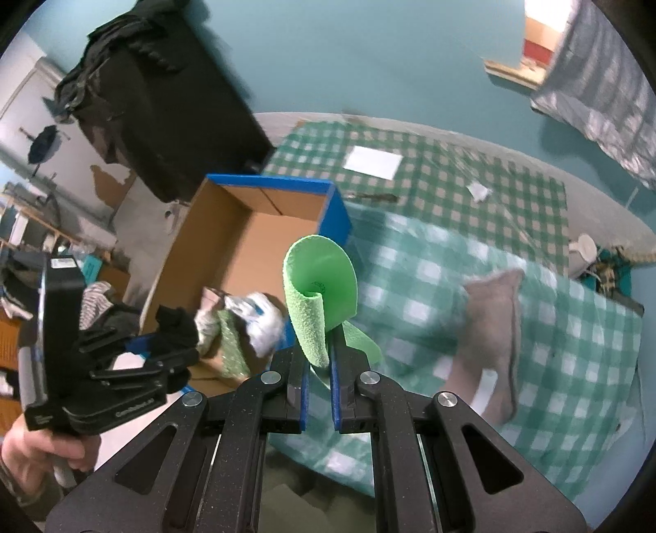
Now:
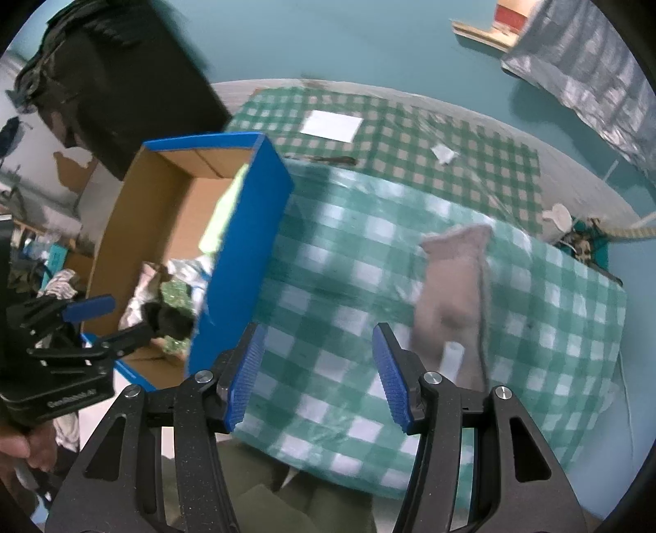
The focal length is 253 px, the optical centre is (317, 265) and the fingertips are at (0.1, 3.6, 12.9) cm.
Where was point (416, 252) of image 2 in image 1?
[459, 291]
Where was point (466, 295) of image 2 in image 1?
[501, 329]
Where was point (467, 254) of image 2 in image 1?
[503, 294]
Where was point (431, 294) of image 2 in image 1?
[471, 329]
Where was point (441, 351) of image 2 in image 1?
[479, 377]
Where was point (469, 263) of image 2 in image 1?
[504, 302]
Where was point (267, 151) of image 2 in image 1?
[336, 199]
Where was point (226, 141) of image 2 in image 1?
[293, 185]
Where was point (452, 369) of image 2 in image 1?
[486, 393]
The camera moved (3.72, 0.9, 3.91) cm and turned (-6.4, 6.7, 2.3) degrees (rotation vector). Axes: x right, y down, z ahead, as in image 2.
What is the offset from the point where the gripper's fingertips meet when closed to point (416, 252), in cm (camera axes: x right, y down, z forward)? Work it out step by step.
Same point in image 1: (459, 291)
Lens distortion: too large to triangulate
Depth by eye ≈ 28.3 cm
Right of the camera ≈ 11.7 cm
Down from the camera ≈ -1.6 cm
From the fingertips = (right, down, depth) − fingertips = (11.7, -1.6, 28.3) − (0.1, 3.6, 12.9) = (11.6, -5.2, 15.4) cm
Between the fingers? no
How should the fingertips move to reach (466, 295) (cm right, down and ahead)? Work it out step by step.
Same point in image 1: (501, 329)
Lens distortion: too large to triangulate
Depth by eye ≈ 20.5 cm
Right of the camera ≈ 13.8 cm
Down from the camera ≈ 2.8 cm
From the fingertips = (right, down, depth) − fingertips = (13.8, 2.8, 20.5) − (0.1, 3.6, 12.9) = (13.7, -0.8, 7.6) cm
Between the fingers? no
